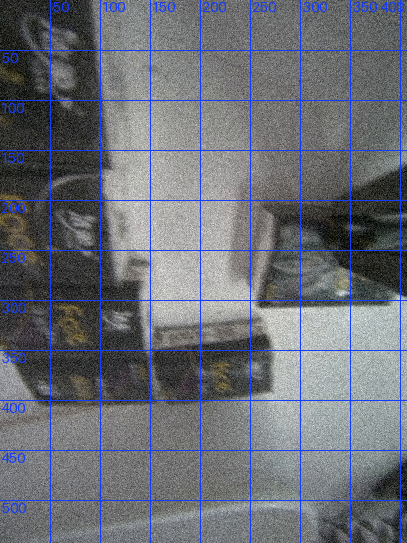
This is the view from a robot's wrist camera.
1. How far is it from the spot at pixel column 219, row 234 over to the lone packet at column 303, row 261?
3.7 centimeters
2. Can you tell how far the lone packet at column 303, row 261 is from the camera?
8.3 centimeters
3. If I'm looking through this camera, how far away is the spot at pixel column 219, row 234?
10.4 centimeters
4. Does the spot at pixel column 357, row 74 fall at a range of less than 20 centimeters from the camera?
yes
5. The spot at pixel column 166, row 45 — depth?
6.5 centimeters
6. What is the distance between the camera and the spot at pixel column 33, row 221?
7.2 centimeters
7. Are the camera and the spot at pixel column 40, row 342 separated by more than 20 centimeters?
no
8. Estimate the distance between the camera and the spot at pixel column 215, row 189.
9.2 centimeters
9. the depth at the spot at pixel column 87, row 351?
11.1 centimeters
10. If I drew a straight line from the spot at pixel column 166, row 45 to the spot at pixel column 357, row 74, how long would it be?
6.1 centimeters
